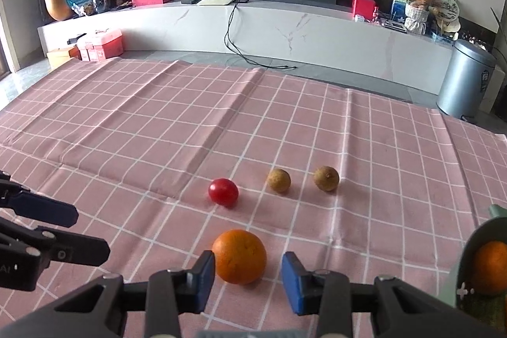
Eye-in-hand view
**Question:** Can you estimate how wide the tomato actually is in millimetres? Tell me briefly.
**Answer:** Something like 30 mm.

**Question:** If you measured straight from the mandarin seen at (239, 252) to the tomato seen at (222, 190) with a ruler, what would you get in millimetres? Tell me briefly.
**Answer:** Straight line: 82 mm.

